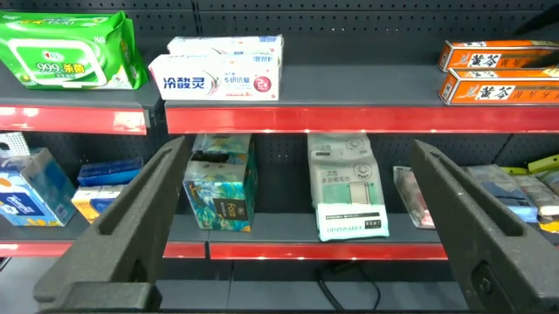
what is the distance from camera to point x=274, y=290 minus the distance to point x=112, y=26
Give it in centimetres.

approximately 57.1 cm

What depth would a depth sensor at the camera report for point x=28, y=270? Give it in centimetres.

approximately 100.9 cm

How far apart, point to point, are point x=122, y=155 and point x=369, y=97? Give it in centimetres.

approximately 72.6 cm

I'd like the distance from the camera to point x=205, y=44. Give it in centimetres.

approximately 48.2 cm

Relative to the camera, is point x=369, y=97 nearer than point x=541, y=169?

yes

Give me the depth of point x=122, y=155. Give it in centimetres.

approximately 84.5 cm

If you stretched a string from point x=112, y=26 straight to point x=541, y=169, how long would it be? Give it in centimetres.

approximately 113.8 cm

